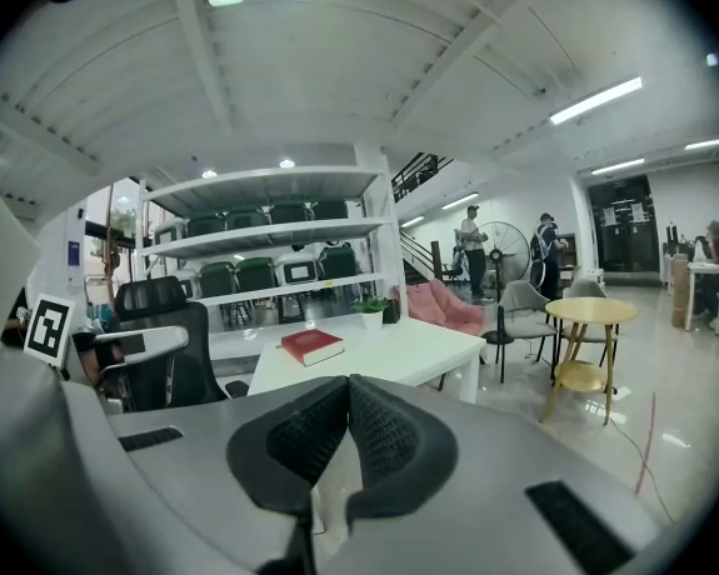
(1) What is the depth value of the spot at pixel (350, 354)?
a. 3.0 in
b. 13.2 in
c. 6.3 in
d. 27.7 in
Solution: d. 27.7 in
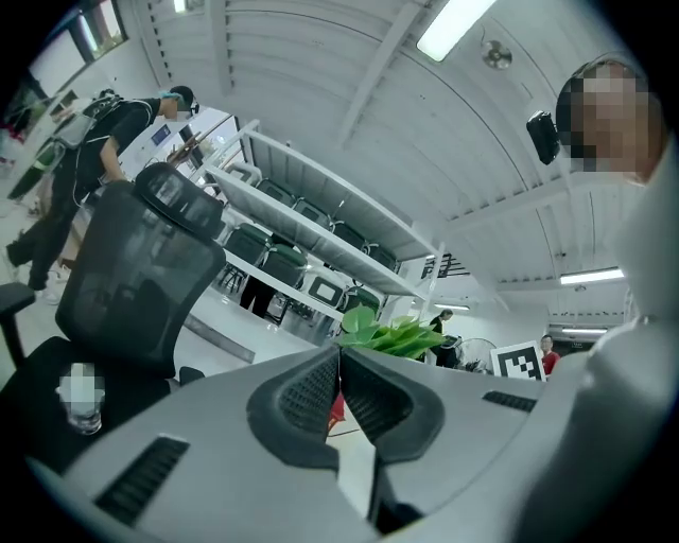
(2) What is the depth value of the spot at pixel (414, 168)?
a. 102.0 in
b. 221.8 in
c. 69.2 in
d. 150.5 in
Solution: c. 69.2 in
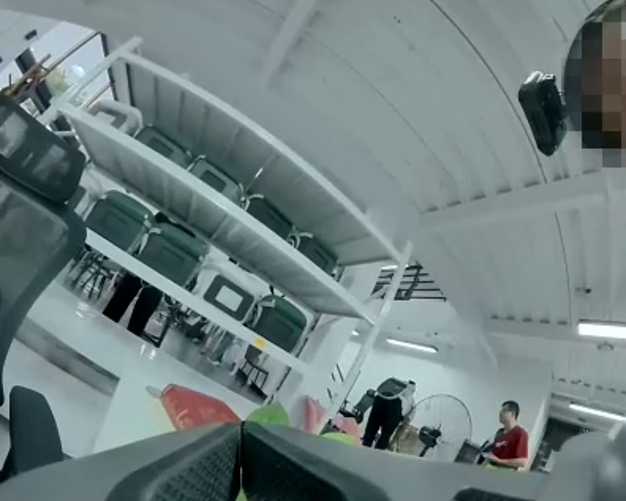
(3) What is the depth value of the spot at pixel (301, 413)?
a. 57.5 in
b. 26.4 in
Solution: a. 57.5 in
